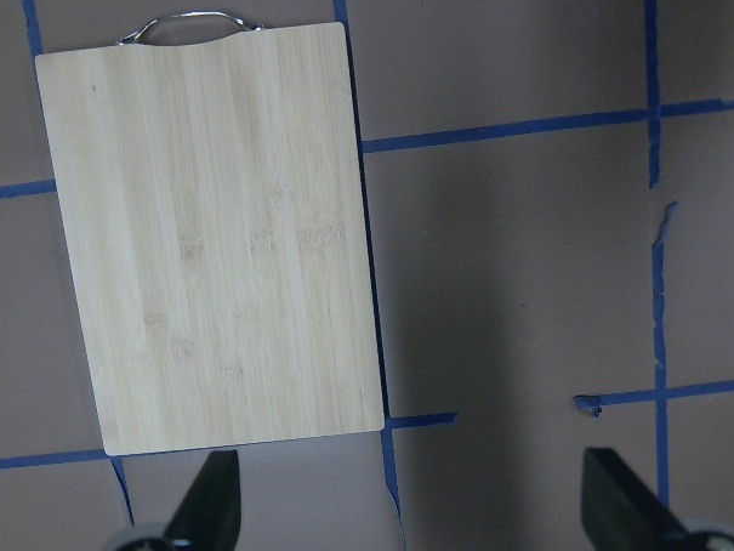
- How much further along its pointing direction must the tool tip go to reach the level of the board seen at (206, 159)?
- About 299 millimeters
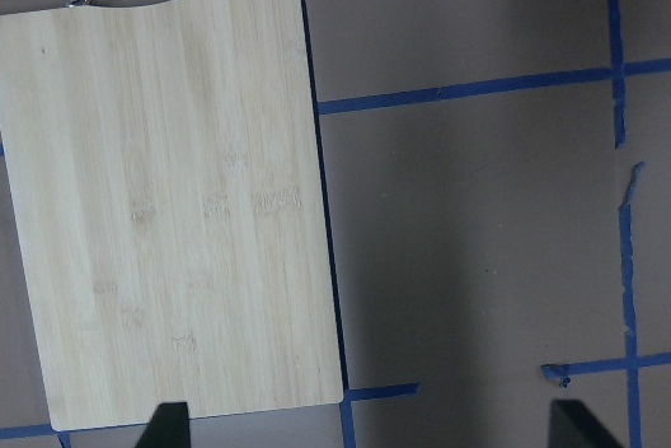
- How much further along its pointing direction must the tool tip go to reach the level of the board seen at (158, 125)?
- About 305 millimeters
